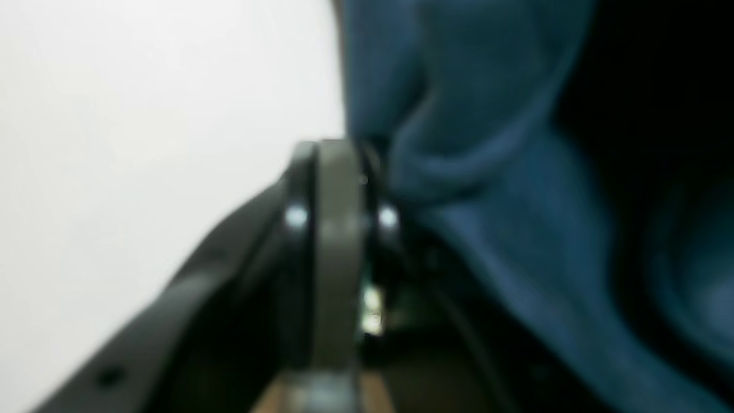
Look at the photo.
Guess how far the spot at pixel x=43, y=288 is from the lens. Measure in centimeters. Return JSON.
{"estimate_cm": 11.1}
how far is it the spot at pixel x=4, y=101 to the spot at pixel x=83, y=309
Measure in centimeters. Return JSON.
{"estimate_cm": 4.6}
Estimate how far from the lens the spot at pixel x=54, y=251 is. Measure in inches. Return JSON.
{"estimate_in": 4.4}
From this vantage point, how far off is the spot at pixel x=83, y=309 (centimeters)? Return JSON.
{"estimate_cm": 11.4}
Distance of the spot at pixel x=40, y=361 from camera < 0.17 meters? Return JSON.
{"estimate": true}
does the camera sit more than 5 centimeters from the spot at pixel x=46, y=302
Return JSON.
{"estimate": true}
